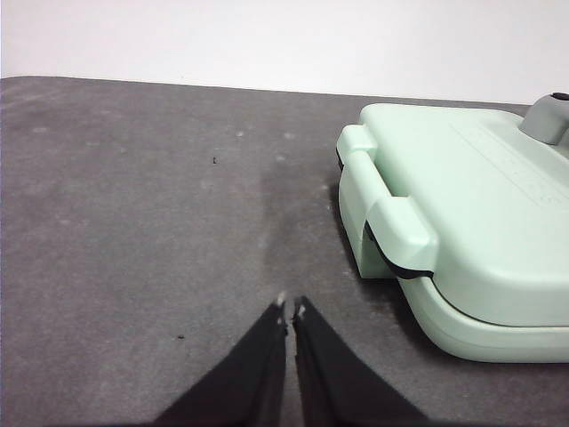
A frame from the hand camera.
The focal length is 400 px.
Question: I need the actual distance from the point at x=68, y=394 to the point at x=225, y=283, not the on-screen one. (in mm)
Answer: roughly 116 millimetres

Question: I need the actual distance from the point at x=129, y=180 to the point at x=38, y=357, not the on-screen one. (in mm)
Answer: roughly 209 millimetres

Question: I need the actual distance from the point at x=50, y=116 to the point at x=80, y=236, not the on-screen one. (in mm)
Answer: roughly 283 millimetres

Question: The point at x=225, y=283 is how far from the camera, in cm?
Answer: roughly 29.6 centimetres

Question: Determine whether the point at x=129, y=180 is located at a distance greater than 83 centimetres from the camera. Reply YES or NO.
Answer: NO

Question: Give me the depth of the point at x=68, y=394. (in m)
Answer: roughly 0.217 metres

